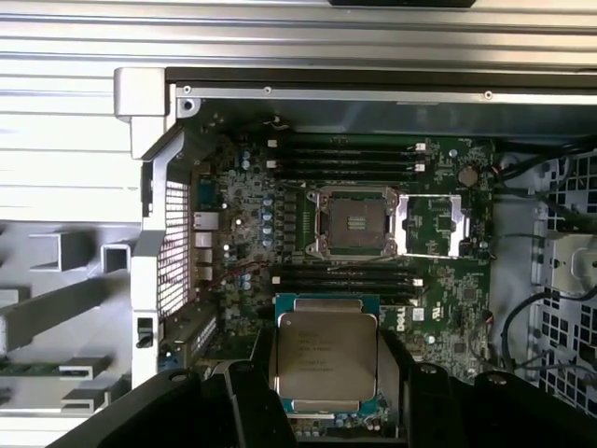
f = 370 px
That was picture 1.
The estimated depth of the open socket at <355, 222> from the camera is three hundred seventy-nine millimetres.
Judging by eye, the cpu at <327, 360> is one hundred fifty-eight millimetres from the camera.
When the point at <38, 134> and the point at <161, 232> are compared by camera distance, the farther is the point at <38, 134>.
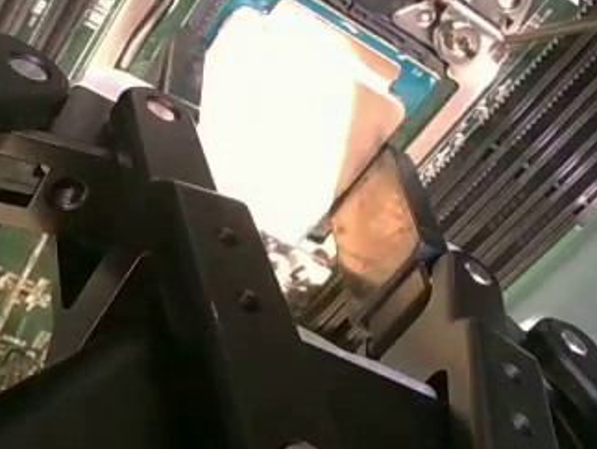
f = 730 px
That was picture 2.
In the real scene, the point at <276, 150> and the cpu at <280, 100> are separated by ten millimetres, point to point.
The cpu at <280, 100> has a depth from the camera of one hundred forty-two millimetres.
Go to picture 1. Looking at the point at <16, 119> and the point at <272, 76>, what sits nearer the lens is the point at <272, 76>.
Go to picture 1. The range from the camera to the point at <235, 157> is three hundred seventy-seven millimetres.
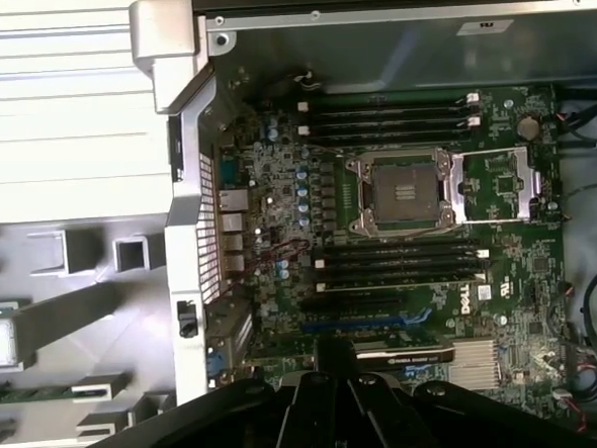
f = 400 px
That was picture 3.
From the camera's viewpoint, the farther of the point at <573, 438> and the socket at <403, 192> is the socket at <403, 192>.
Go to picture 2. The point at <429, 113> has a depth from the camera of one hundred sixty-one millimetres.
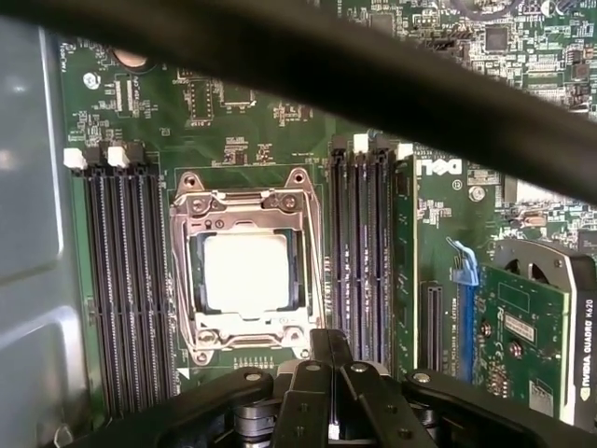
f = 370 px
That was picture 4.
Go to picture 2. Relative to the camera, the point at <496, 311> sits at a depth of one hundred nineteen millimetres.
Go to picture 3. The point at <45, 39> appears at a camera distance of three hundred seventy-nine millimetres.
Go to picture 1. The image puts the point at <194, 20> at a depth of three hundred eighty-nine millimetres.
